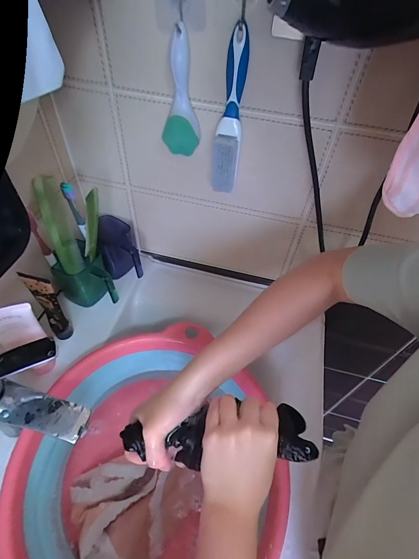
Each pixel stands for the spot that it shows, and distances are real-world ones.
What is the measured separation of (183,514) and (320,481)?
7.45 inches

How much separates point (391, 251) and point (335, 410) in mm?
880

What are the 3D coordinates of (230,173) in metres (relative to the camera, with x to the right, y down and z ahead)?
(0.030, -0.147, 0.417)

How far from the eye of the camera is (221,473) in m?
0.274

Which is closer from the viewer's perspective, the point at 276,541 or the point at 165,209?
the point at 276,541

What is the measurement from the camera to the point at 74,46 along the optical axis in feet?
1.239

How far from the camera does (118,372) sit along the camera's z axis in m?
0.503

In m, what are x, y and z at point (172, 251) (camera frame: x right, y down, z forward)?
(-0.076, -0.058, 0.618)

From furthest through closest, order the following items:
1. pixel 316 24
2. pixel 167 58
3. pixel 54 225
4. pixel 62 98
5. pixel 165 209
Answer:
pixel 165 209 → pixel 54 225 → pixel 62 98 → pixel 167 58 → pixel 316 24

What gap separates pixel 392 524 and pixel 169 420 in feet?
0.665

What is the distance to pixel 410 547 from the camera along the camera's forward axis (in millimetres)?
209

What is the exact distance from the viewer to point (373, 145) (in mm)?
378

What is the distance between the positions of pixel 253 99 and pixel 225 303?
360mm

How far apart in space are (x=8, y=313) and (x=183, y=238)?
0.315 m

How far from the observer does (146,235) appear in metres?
0.600

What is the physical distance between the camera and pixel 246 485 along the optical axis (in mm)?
269

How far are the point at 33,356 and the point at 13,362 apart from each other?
0.020 meters

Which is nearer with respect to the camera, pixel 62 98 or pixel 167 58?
pixel 167 58

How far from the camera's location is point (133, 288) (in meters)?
0.609

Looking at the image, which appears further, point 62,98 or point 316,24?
point 62,98

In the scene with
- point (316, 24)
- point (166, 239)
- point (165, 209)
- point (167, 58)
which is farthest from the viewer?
point (166, 239)

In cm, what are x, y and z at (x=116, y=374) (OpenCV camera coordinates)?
(-15.5, 15.8, 50.3)

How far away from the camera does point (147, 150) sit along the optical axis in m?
0.464
